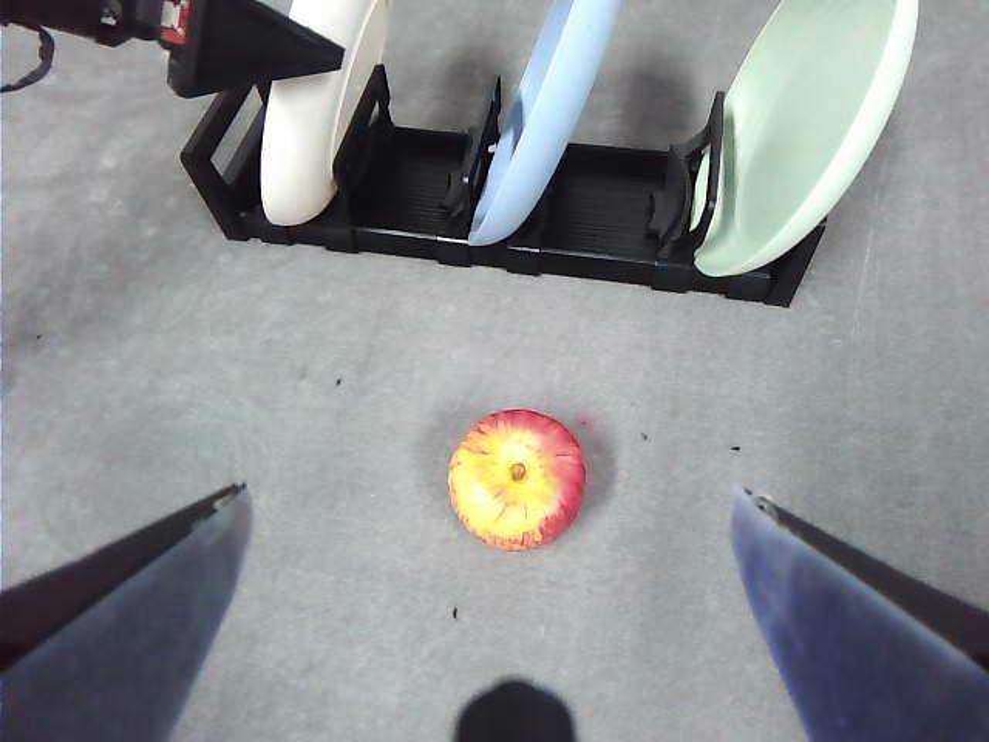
Expressed in the hand's own frame, the displacement to the pale green plate located at x=795, y=132 is 18.0 centimeters to the right, 5.2 centimeters up and 34.2 centimeters forward.
To bring the tool in line with the black plate rack located at x=603, y=214, nudge it right.
When the yellow plate located at x=314, y=122 and the blue plate located at x=535, y=125 are compared by distance to the fingertips, the closer is the blue plate.
